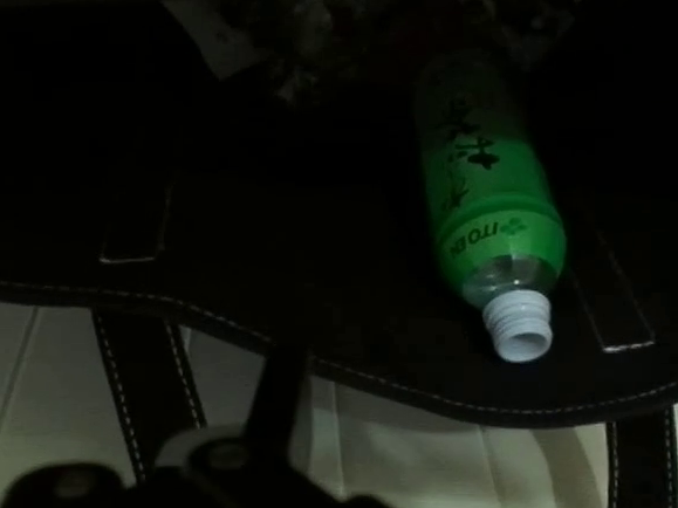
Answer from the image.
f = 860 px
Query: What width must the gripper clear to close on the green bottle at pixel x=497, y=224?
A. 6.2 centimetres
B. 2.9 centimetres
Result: A. 6.2 centimetres
